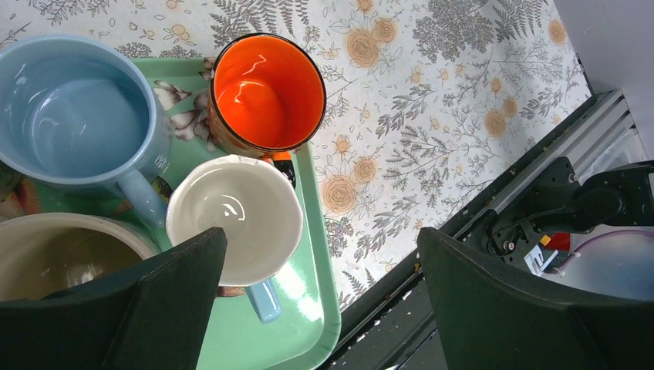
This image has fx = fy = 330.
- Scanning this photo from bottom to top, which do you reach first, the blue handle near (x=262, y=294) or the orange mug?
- The blue handle
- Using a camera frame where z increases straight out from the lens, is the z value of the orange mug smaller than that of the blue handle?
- No
